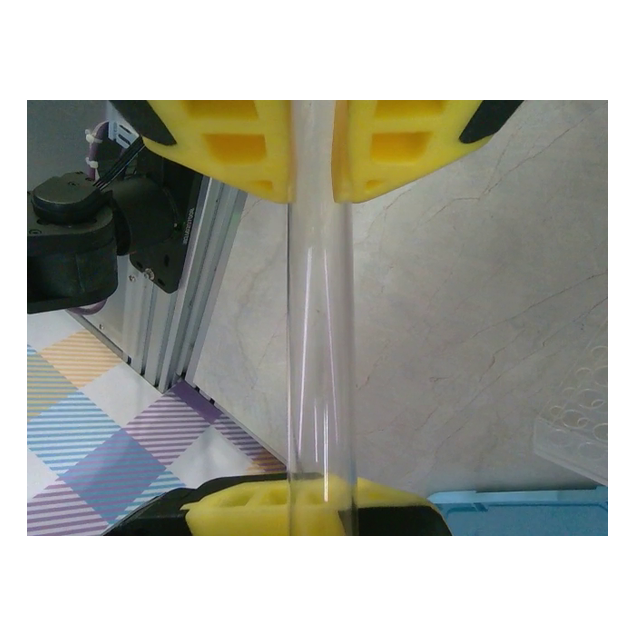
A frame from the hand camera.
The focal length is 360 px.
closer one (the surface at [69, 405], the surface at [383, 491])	surface at [383, 491]
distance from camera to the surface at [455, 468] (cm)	34.0
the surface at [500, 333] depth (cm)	25.9
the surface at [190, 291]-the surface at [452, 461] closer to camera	surface at [452, 461]
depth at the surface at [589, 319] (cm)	22.7
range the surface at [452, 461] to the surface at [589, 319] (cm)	18.3
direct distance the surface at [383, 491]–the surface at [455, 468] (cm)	30.0
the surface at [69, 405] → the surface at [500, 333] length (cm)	54.9
